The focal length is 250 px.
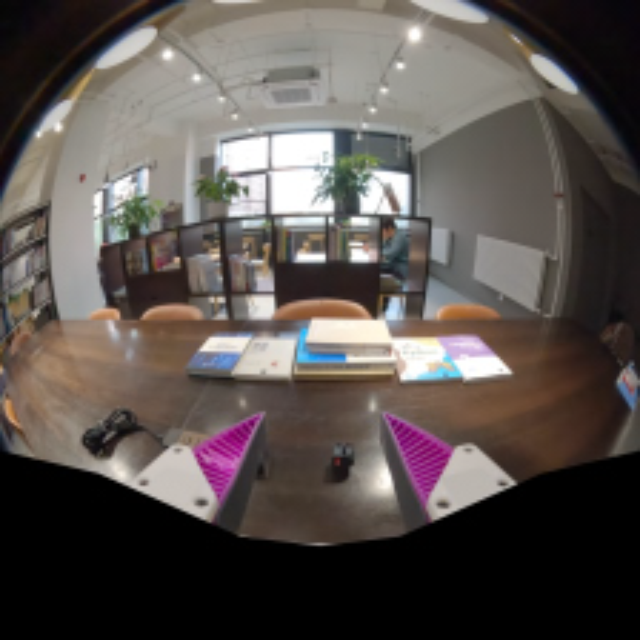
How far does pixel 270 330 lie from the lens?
0.966 meters

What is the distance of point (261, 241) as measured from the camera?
5743mm

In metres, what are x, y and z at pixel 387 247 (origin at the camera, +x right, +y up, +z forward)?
(0.816, 0.884, 2.911)

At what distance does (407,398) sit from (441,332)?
456mm

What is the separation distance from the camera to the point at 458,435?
0.446m

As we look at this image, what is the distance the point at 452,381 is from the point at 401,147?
6736mm

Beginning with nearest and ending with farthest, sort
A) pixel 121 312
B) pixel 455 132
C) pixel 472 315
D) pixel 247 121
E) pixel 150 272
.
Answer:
1. pixel 472 315
2. pixel 150 272
3. pixel 121 312
4. pixel 455 132
5. pixel 247 121

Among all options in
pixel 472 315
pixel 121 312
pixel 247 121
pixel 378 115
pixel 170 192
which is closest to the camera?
pixel 472 315

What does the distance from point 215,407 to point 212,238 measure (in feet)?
20.080

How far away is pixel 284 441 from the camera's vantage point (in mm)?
468

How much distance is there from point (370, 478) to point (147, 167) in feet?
26.093

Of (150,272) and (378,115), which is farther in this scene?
(378,115)

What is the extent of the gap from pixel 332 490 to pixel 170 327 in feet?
3.260

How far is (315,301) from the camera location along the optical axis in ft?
3.753

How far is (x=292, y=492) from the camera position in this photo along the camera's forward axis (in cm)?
35.4

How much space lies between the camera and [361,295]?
185.5cm

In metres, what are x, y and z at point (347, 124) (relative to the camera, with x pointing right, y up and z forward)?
(0.635, 4.659, 4.585)

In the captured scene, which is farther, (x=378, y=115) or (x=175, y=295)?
(x=378, y=115)

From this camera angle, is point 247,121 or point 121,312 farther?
point 247,121

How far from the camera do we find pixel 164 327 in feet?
3.287

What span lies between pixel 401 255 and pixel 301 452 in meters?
2.881

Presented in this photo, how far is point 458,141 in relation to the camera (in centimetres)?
312.6

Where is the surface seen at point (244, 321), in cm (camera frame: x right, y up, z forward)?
(-32.9, -1.0, 104.8)
